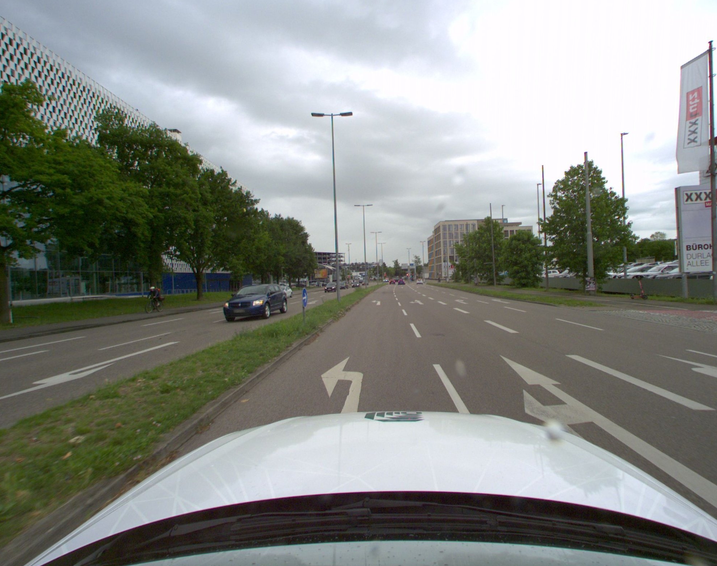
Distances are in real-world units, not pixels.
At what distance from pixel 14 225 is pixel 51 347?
10.8 m

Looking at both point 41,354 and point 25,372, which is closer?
point 25,372

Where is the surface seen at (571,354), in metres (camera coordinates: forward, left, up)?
(6.67, -4.29, -1.41)

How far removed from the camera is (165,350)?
28.3ft

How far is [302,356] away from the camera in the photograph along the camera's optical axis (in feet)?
23.6

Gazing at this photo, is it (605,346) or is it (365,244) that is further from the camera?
(365,244)

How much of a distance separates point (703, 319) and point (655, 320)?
137 cm

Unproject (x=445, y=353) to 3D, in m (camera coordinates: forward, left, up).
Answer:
(7.11, -1.82, -1.44)

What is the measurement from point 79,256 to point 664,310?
38.1 m

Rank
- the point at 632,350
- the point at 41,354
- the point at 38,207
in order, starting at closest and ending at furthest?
the point at 632,350 → the point at 41,354 → the point at 38,207

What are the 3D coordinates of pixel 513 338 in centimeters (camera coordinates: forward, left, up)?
(862, -400, -141)

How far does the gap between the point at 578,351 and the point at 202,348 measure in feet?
27.3

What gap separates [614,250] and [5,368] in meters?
29.9

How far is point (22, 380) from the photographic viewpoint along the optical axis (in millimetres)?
6459

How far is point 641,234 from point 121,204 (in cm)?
3372

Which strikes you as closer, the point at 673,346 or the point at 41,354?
the point at 673,346

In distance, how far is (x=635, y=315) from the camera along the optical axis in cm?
1292

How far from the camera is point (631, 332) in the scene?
30.6ft

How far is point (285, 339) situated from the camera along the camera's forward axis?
8.06 metres

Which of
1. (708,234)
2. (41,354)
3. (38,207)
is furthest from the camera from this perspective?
(38,207)

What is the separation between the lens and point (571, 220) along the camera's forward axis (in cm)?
2454

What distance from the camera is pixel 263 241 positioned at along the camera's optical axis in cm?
5985

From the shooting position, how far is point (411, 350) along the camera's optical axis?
7512 millimetres
